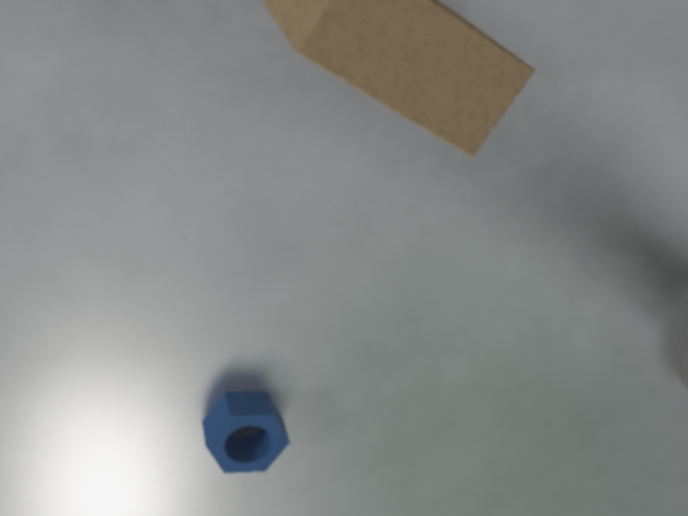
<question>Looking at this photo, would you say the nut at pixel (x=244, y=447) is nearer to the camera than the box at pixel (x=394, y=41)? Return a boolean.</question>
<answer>false</answer>
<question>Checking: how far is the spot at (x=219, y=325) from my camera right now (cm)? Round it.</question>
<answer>43 cm</answer>
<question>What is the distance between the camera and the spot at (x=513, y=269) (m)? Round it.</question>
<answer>0.46 m</answer>
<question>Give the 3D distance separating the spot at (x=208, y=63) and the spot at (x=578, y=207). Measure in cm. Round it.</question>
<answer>20 cm</answer>
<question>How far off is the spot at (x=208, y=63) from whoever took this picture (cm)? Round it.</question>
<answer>37 cm</answer>
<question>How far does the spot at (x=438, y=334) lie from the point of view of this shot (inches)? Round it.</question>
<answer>18 in</answer>
